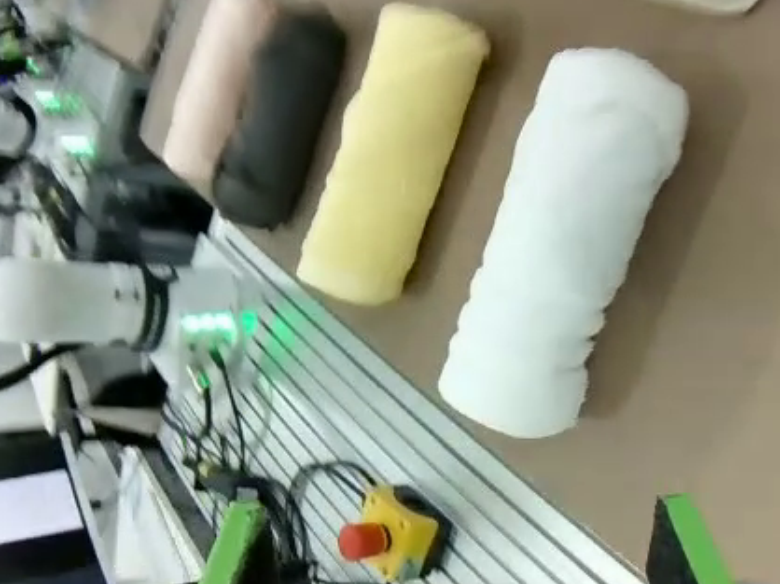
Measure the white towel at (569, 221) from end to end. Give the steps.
Real size ≈ 20.5 cm
Edge pixels: (490, 425), (634, 57)
Size in pixels = sqrt((634 - 490)^2 + (425 - 57)^2) = 395 px
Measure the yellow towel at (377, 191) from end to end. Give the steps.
Real size ≈ 21.1 cm
Edge pixels: (339, 299), (441, 12)
Size in pixels = sqrt((441 - 339)^2 + (299 - 12)^2) = 305 px
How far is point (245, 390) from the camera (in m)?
0.951
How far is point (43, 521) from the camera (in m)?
1.007
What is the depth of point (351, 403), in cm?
78.2
